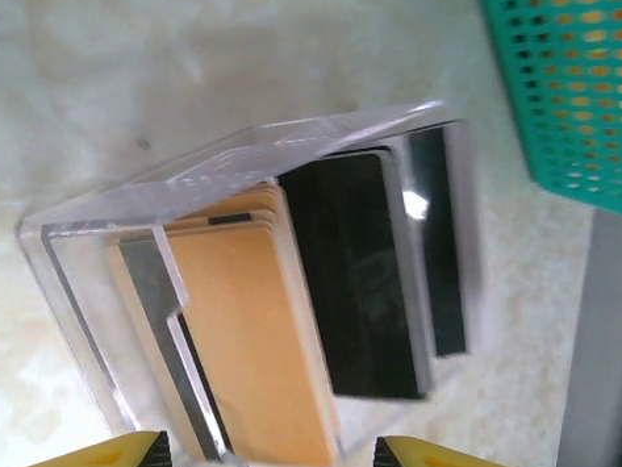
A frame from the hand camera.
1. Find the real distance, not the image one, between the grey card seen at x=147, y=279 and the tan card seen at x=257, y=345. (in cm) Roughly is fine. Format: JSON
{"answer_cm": 4}
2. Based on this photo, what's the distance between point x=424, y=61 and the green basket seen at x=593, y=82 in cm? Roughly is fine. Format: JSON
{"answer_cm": 10}
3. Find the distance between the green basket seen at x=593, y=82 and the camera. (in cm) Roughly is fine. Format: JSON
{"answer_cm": 30}
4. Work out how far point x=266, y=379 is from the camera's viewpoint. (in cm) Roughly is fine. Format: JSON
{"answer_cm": 15}
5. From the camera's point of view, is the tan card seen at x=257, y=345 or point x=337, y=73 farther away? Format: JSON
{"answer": "point x=337, y=73"}
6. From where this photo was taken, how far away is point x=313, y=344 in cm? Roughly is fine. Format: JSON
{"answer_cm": 15}
